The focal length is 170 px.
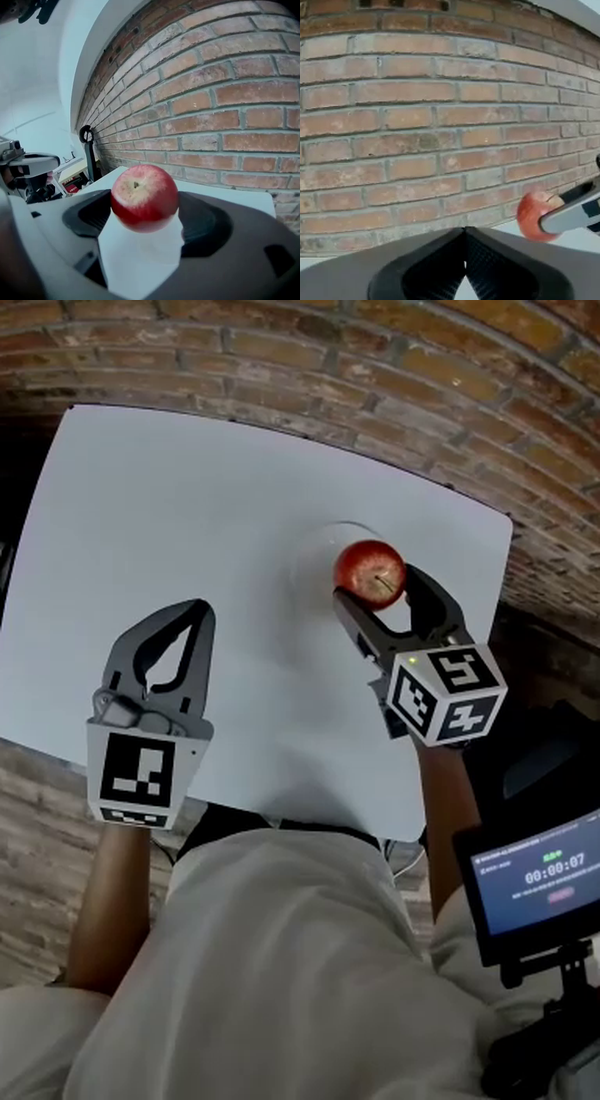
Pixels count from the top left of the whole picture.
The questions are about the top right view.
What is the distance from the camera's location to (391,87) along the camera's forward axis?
357 millimetres

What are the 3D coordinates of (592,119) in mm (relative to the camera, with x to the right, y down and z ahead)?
(595, -129, 561)

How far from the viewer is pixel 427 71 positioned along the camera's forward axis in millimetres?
373

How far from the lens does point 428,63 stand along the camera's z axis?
0.370 meters

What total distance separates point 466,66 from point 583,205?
382mm

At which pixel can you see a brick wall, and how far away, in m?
(388, 115), 0.363 m

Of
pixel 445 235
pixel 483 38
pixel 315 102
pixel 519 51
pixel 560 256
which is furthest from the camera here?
pixel 519 51

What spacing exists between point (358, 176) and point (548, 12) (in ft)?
2.540

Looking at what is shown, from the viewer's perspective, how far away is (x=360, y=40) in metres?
0.321

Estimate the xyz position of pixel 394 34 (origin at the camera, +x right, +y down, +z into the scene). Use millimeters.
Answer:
(-132, -266, 338)

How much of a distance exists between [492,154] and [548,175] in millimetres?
243

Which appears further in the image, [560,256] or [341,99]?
[341,99]

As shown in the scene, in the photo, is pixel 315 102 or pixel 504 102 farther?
pixel 504 102

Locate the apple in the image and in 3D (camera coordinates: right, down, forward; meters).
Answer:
(534, 214), at (0.113, 0.088, 0.202)

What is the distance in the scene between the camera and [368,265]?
0.069m

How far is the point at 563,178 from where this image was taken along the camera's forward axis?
542mm

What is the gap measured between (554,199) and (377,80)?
16.06 inches

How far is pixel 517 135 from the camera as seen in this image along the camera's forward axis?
0.461m

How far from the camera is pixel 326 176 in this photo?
340 millimetres
